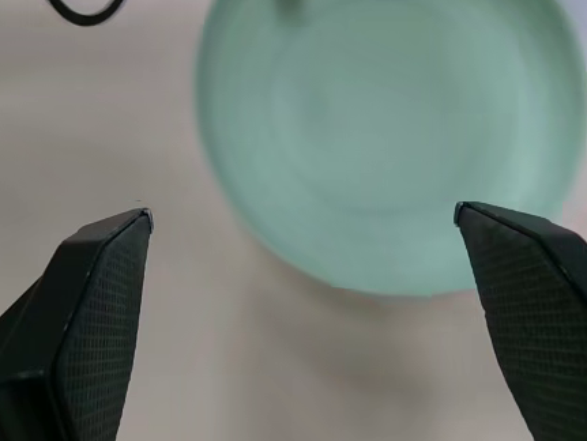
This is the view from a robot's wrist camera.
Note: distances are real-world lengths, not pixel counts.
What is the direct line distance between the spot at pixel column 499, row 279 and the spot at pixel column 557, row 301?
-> 1.7 cm
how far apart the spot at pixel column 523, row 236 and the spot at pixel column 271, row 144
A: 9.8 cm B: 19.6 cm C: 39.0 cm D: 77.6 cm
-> B: 19.6 cm
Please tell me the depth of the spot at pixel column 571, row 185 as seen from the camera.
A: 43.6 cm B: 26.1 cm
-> B: 26.1 cm
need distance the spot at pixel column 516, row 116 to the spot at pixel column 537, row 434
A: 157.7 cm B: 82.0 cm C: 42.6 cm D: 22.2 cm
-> D: 22.2 cm
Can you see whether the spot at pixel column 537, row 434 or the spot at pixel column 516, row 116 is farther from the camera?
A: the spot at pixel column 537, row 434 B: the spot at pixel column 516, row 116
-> B: the spot at pixel column 516, row 116
